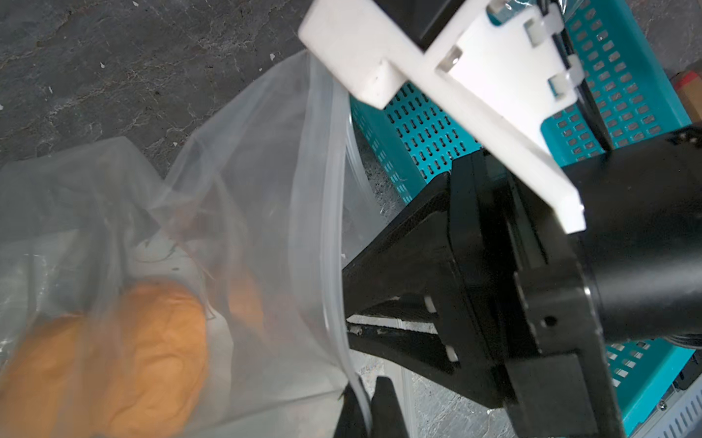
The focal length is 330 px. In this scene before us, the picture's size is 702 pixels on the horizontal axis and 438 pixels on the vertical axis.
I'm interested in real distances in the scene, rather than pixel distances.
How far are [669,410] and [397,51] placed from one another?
51.5 centimetres

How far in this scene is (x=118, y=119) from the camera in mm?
277

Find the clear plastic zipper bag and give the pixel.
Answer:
(233,153)

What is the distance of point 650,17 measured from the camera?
43.2 centimetres

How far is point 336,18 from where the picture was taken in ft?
0.278

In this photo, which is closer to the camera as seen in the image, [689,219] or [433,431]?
[689,219]

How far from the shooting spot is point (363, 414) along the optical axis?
0.078 m

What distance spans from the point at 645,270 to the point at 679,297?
0.036 ft

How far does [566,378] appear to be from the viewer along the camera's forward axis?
8.0 cm

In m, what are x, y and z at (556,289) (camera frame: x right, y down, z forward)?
(0.047, 0.015, 0.073)

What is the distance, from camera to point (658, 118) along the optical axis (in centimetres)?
28.3

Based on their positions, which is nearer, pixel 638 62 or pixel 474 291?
pixel 474 291

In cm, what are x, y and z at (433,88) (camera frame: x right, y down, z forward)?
(2.1, -3.1, 8.2)

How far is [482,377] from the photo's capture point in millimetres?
109

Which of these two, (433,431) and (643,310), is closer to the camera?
(643,310)

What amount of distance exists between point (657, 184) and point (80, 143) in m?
0.349

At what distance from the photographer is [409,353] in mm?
126
